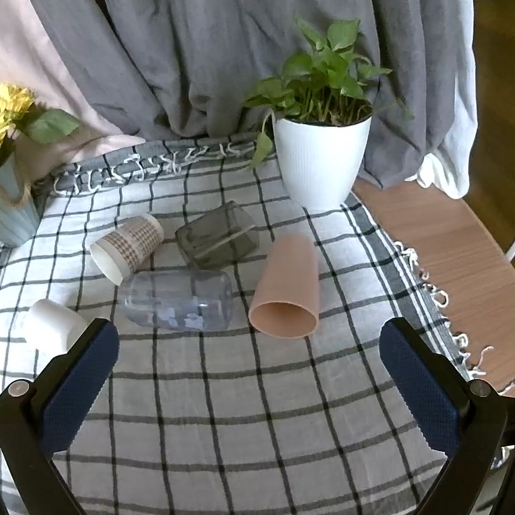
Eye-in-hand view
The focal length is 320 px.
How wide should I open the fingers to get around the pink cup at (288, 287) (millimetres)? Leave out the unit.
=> 66
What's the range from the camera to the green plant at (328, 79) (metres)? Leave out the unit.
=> 0.325
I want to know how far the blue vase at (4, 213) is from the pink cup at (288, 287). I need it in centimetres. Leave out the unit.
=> 48.2
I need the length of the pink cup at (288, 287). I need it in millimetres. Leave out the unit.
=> 125
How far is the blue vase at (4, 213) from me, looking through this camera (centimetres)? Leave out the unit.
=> 43.0
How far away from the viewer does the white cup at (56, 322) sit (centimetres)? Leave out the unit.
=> 31.3
